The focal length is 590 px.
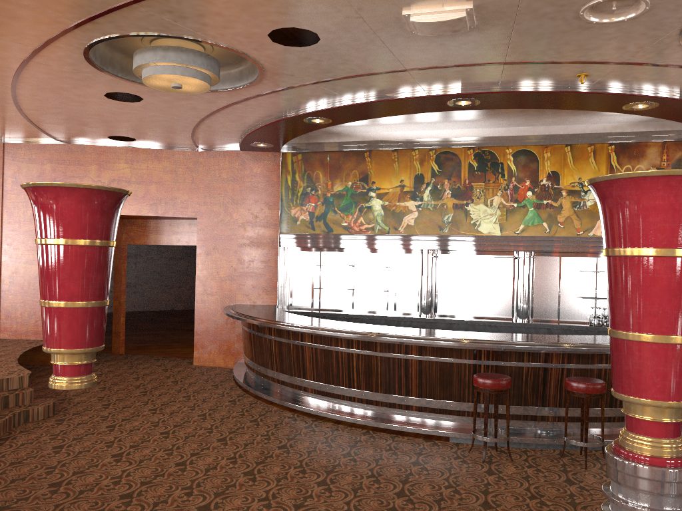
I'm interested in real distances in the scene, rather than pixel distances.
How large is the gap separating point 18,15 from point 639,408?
498 cm

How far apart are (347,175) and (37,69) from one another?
4738 millimetres

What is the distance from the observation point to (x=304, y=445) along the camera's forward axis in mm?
5676

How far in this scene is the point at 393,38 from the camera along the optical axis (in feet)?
15.8

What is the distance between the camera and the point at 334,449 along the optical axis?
5578mm

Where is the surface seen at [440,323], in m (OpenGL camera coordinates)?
(1.47, -0.89, -8.73)

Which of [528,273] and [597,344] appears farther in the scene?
[528,273]

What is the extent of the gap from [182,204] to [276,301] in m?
2.23

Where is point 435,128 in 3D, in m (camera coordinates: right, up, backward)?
(1.42, 2.02, -8.84)

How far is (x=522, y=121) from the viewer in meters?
8.26

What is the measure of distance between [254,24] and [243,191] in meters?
5.15

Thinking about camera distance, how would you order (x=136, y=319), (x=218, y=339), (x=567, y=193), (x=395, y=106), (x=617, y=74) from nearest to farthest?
(x=617, y=74) → (x=395, y=106) → (x=567, y=193) → (x=218, y=339) → (x=136, y=319)

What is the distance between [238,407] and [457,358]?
2.75 metres

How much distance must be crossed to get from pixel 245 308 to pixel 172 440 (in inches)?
128

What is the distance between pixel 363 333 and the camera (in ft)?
20.3

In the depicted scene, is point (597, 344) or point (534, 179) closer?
point (597, 344)

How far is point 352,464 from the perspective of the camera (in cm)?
519

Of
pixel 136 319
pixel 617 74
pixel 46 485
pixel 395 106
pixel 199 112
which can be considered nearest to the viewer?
pixel 46 485

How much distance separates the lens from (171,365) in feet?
31.9

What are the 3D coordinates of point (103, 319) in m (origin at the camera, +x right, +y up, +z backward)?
(-0.91, -0.21, -2.25)

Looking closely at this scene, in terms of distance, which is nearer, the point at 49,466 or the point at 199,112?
the point at 49,466

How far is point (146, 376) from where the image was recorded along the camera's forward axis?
8.74m

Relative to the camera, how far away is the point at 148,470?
4908 mm
